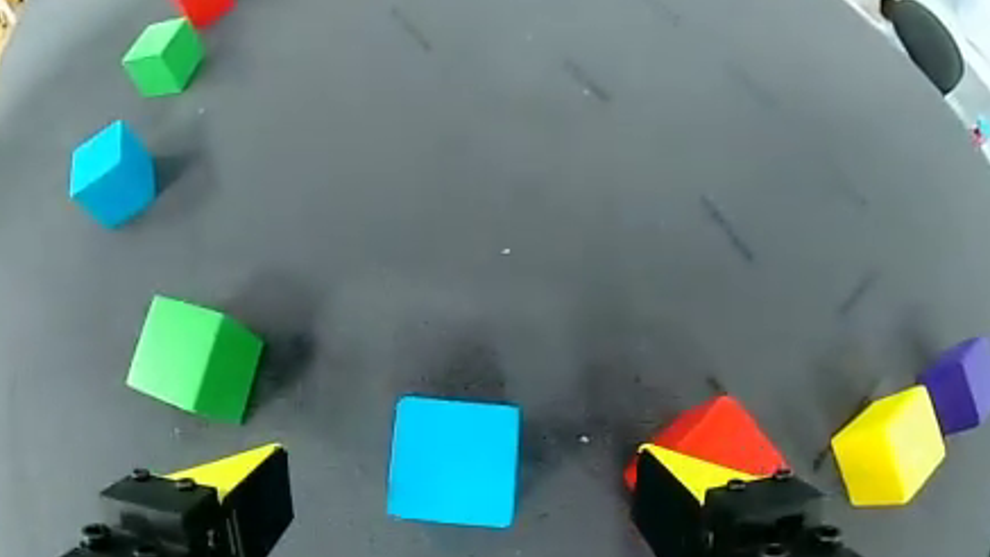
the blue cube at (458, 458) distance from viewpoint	10.5 cm
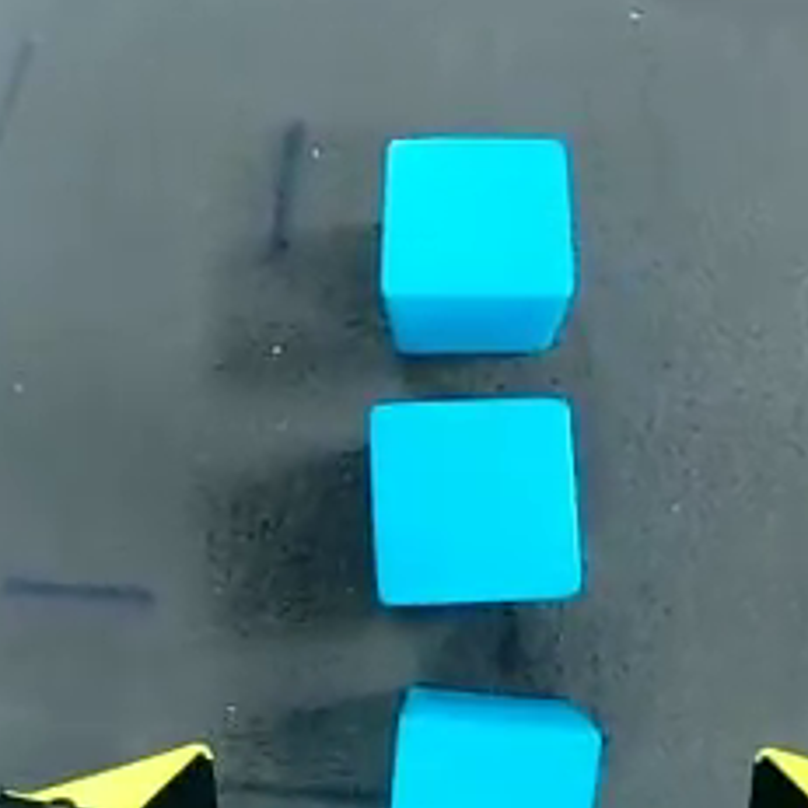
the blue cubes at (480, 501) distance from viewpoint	10.7 cm
